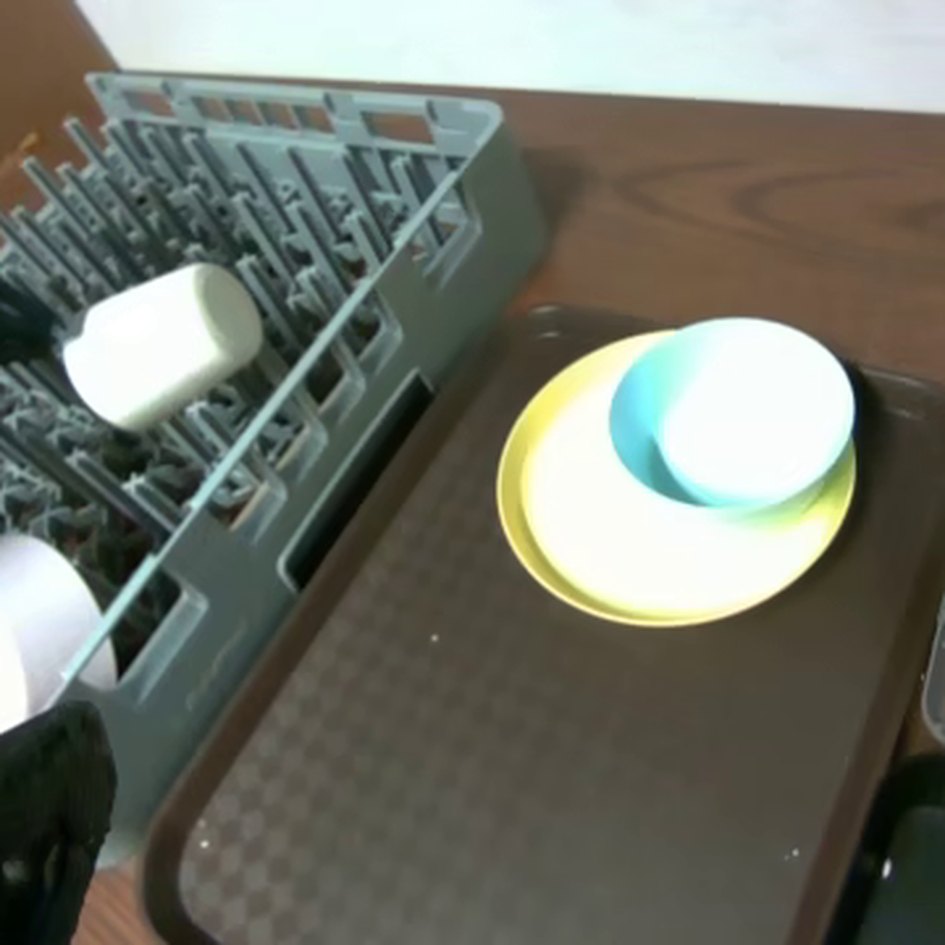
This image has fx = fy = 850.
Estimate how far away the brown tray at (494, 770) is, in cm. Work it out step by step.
Real span ≈ 30.2 cm
Opposite edges: (311, 583), (882, 771)
Span in the image = √((882 − 311)² + (771 − 583)²) = 601 px
Depth = focal length × real span ÷ span in the image = 850 × 30.2 ÷ 601 = 42.7 cm
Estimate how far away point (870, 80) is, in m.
0.576
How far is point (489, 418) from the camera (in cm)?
52.3
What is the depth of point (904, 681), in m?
0.369
